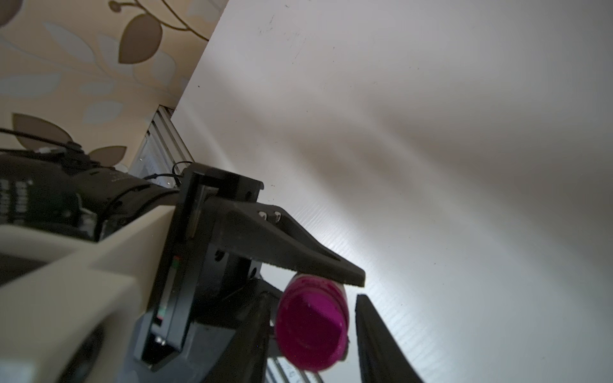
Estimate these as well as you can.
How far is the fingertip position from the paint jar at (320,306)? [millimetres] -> 6 millimeters away.
